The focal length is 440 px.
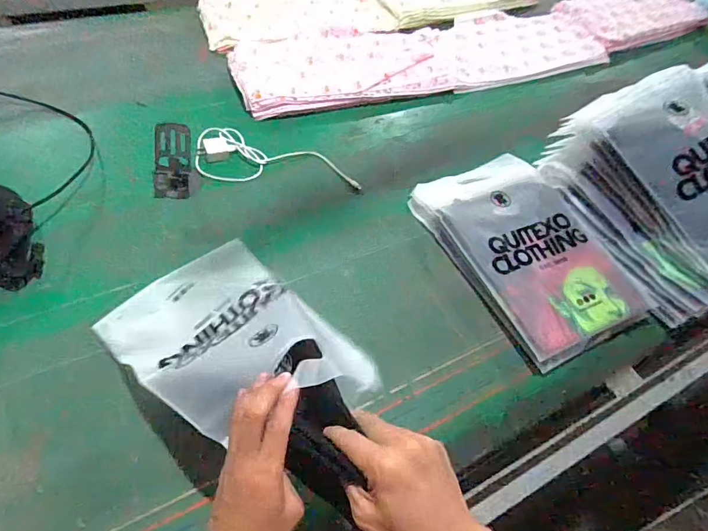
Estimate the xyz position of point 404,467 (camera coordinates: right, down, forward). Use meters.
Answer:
(0.037, 0.154, 0.342)

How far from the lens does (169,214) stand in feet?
2.302

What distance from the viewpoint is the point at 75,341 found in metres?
0.566

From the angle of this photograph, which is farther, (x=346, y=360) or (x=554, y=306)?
(x=554, y=306)

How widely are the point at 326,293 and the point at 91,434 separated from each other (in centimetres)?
35.9

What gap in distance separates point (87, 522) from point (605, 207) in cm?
87.1

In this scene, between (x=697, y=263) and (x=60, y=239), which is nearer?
(x=60, y=239)

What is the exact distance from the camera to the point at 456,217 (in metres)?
0.758

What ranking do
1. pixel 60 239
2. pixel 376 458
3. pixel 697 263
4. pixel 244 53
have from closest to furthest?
pixel 376 458, pixel 60 239, pixel 697 263, pixel 244 53

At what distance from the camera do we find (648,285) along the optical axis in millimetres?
759

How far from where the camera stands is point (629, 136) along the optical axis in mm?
736

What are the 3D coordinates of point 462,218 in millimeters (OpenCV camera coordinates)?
(179, -79, 760)

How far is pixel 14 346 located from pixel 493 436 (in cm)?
65.1

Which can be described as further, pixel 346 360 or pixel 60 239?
pixel 60 239

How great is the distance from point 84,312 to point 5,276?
128 mm

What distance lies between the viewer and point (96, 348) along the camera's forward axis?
56.8 cm

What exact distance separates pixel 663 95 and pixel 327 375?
74.9 centimetres

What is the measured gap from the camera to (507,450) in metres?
0.610

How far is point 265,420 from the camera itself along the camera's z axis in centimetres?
36.8

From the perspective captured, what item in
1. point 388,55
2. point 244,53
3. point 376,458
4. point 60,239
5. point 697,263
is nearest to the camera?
point 376,458

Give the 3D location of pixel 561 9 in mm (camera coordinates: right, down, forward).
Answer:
(604, -756, 1371)

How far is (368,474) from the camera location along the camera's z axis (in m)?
0.346

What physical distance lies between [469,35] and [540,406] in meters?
0.986
